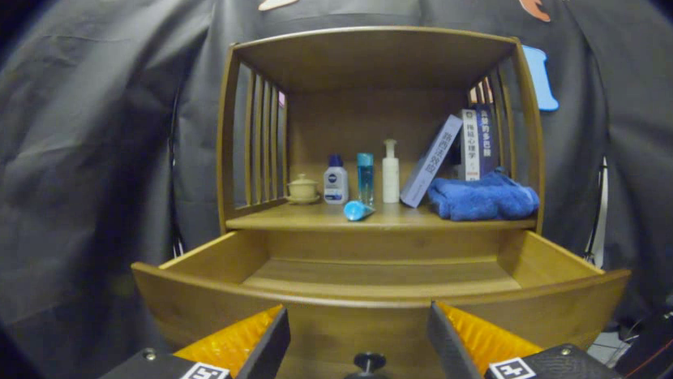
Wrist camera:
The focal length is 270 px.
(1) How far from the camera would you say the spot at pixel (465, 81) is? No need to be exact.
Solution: Around 0.57 metres
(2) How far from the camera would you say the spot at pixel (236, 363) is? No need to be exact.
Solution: Around 0.08 metres
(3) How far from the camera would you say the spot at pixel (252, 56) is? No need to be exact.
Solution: Around 0.45 metres
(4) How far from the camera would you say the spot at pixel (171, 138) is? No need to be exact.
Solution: Around 0.70 metres
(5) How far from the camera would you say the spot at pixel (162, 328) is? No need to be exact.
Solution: Around 0.21 metres
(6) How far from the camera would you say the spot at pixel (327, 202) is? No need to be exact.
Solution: Around 0.67 metres
